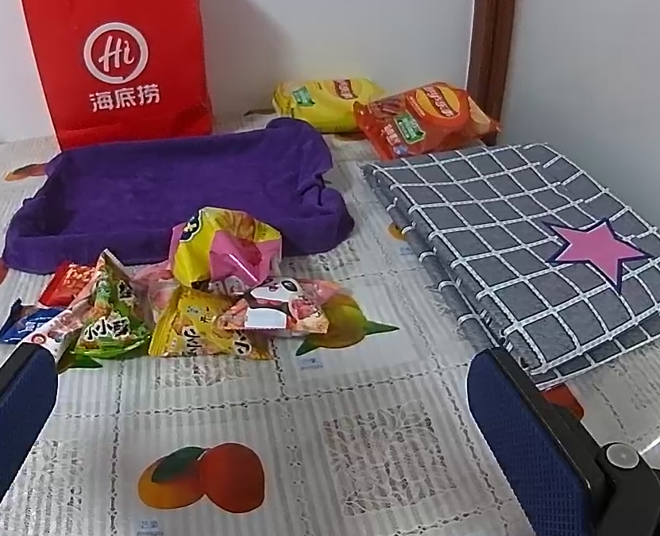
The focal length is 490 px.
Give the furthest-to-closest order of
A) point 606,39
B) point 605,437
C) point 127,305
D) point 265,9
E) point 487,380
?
point 265,9 > point 606,39 > point 127,305 > point 605,437 > point 487,380

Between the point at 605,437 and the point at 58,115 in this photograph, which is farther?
the point at 58,115

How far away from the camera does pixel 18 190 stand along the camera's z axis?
0.56 meters

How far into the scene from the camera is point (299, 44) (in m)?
0.71

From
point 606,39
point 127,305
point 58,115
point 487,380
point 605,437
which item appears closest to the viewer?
point 487,380

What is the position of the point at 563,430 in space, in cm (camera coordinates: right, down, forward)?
(4.6, 3.2, 8.4)

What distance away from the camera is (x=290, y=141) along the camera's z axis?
600 mm

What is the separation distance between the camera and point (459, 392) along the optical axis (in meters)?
0.36

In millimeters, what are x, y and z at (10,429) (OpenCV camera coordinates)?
(-63, 35, 81)

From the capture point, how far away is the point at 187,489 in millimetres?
288

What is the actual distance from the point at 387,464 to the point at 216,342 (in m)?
0.15

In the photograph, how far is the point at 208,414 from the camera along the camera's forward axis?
335 mm

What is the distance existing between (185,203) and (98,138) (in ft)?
0.66

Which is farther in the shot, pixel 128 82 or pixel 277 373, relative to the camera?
pixel 128 82

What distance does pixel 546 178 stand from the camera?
1.824 feet

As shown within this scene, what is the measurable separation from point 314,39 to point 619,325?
0.60 metres

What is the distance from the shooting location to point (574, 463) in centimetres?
7.5

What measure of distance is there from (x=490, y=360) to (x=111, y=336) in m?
0.32

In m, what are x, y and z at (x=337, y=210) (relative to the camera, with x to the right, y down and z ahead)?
(0.008, -0.055, 0.474)

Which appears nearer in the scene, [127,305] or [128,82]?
[127,305]

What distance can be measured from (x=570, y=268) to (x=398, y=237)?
179mm

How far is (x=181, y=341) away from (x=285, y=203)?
233 millimetres

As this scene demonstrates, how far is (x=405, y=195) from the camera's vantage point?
500 mm
